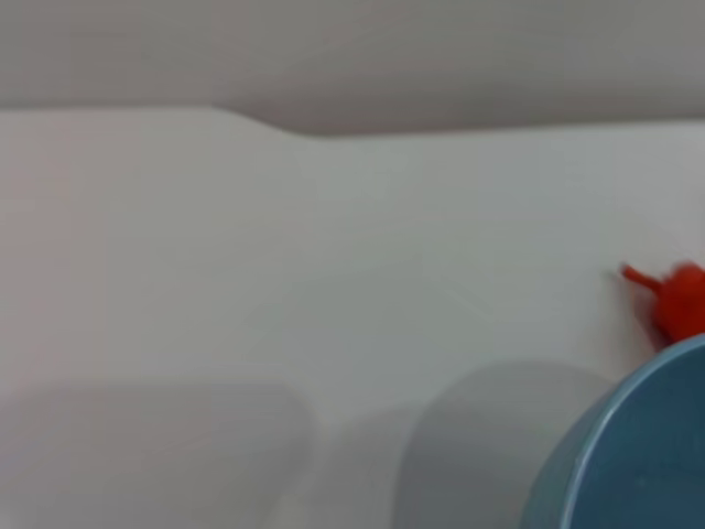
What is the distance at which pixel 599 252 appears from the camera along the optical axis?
335 millimetres

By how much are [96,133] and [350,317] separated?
0.135 m

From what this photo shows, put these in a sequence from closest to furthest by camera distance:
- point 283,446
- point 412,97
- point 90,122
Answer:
point 283,446, point 90,122, point 412,97

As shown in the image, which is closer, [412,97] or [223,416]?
[223,416]

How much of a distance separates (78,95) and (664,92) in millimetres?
363

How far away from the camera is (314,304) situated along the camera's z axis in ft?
0.883

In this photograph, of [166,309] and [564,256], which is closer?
[166,309]

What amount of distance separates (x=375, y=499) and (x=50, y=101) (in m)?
0.216

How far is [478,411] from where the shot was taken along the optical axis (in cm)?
26.1

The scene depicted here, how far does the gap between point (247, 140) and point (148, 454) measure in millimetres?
154

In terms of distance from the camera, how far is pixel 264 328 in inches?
10.09

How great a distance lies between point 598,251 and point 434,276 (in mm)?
95

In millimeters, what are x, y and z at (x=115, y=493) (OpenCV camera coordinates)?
(-71, 69, 208)

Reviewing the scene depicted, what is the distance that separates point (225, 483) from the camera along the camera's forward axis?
0.219 m

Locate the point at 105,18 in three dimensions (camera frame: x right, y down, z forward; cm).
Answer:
(-9.6, -10.0, 27.1)

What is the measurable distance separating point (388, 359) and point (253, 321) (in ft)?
0.179

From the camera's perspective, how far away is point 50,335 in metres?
0.232

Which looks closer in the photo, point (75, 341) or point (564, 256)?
point (75, 341)

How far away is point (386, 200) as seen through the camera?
31.6 centimetres

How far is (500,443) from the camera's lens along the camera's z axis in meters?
0.256

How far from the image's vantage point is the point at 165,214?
0.275m

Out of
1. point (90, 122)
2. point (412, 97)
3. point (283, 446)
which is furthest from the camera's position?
point (412, 97)

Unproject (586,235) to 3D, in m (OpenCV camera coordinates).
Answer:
(0.121, -0.016, 0.340)
